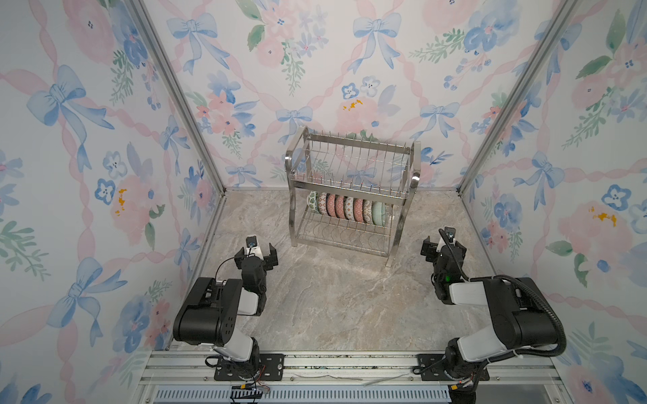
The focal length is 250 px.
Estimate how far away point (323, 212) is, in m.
1.039
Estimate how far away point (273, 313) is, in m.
0.858
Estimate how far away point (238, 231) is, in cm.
107.5
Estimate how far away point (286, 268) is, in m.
0.964
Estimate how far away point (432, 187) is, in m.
1.274
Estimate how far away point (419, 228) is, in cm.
108.9
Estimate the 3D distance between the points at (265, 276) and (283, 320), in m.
0.171
